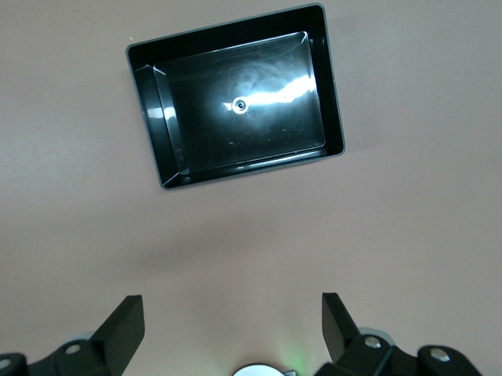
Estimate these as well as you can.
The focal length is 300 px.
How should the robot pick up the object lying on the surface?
It should grip one of the raised edges firmly and lift gently while keeping the object level.

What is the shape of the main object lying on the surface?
Rectangular

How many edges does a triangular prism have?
Nine edges

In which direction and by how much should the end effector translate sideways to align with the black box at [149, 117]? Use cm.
16.7 cm left, roughly.

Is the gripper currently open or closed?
The gripper is open.

